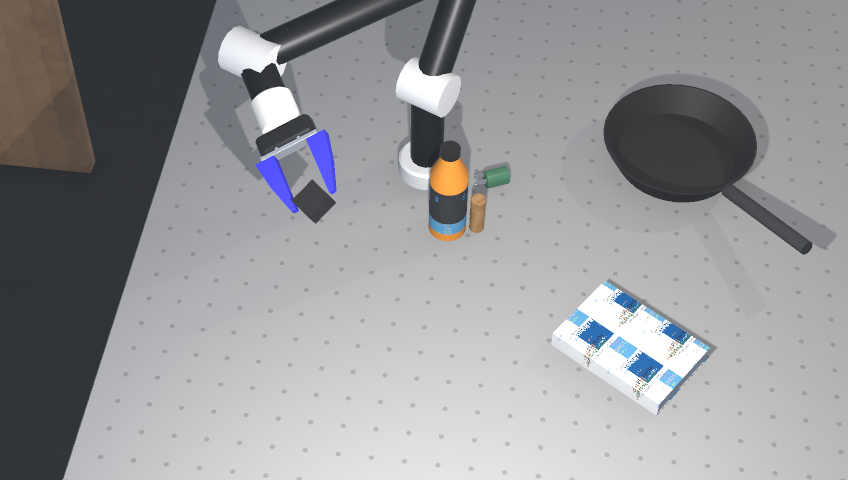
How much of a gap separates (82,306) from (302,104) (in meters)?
1.08

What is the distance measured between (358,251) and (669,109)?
579 mm

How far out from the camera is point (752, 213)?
2164mm

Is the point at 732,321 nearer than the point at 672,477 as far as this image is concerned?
No

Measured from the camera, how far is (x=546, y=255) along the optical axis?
216.9 centimetres

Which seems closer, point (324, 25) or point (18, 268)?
point (324, 25)

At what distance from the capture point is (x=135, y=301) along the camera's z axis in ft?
6.90

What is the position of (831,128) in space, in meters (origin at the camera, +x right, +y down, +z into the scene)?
(0.661, -0.181, 2.347)

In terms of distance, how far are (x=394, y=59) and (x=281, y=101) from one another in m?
0.49

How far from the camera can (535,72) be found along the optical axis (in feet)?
7.95

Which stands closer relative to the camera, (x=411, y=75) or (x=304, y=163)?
(x=411, y=75)

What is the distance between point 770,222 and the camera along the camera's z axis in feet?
7.01

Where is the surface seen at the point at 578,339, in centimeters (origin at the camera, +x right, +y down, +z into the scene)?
(21.7, 14.0, 203.4)

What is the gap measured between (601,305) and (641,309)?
0.06 m

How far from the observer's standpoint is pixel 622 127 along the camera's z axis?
2.33 m

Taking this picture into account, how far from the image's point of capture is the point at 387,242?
218.1 cm

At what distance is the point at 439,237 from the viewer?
7.157ft
